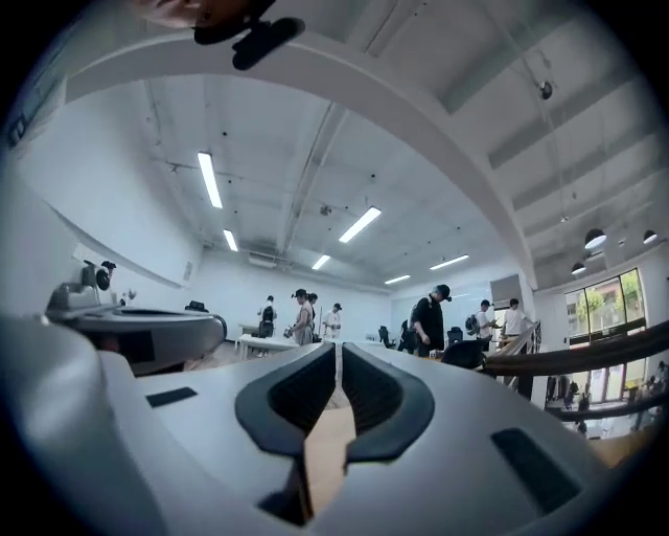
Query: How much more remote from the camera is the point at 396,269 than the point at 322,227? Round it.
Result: 2.5 meters
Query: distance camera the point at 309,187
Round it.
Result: 2.8 meters
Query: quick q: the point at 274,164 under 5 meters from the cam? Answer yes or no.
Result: Yes
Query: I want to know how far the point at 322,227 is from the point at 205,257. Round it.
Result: 4.6 meters
